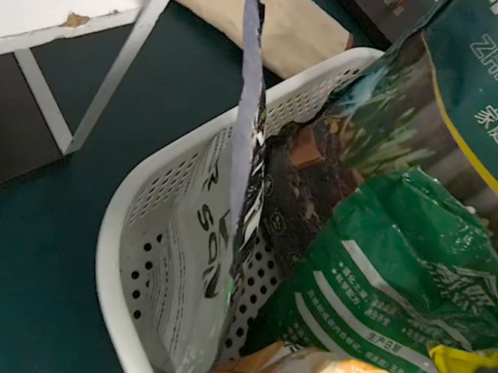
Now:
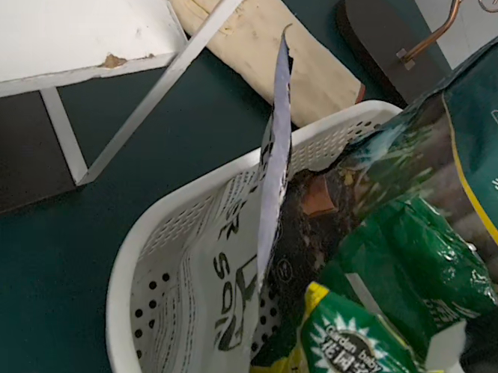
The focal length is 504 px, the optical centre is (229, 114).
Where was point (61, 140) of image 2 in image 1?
[44, 110]
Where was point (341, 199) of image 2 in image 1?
[327, 147]
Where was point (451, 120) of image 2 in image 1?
[431, 58]
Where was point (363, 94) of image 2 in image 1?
[351, 43]
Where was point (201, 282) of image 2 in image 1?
[189, 236]
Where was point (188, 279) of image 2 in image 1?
[177, 236]
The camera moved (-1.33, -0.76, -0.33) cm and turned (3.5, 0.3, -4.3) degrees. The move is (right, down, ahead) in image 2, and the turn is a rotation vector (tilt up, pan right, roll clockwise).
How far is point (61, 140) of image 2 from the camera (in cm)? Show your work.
Same point in image 1: (44, 110)
Lens distortion: small
Without the rotation = (44, 110) rotated by (-3.5, -0.3, 4.3) degrees = (41, 127)
Parallax in x = 41 - 61 = -20 px
Pixels from centre = 41 - 229 = -188 px
Depth = (focal length * move right - pixels from centre * move ahead) / parallax = (504 * (-1.33) - (-188) * (-0.33)) / (-20) = (-670.32 - 62.04) / (-20) = -732.36 / (-20) = 36.6 cm
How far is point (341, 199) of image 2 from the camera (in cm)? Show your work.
Same point in image 1: (327, 147)
Lens distortion: small, but non-square pixels can throw off triangulation
Estimated depth: about 33.9 cm
